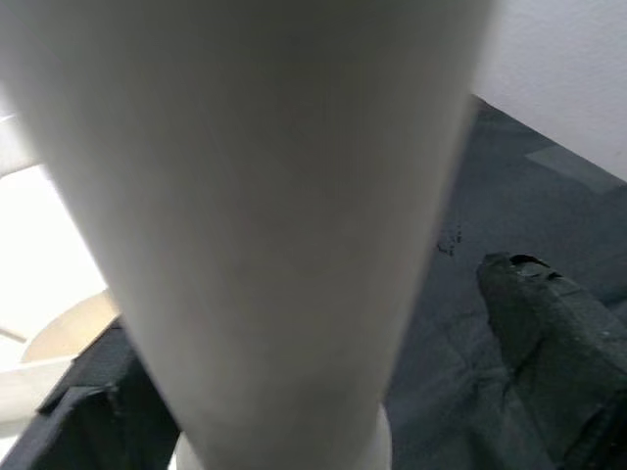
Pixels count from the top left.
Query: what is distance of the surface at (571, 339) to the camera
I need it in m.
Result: 0.065m
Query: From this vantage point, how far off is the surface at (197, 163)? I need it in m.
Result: 0.040m
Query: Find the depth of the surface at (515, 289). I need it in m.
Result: 0.080m
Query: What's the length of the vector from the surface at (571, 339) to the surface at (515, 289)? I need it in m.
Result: 0.016m
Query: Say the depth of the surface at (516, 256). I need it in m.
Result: 0.092m
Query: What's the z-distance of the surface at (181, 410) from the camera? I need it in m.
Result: 0.065m
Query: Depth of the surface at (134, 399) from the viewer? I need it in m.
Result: 0.064m
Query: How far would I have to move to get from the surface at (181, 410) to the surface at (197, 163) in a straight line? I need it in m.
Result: 0.046m
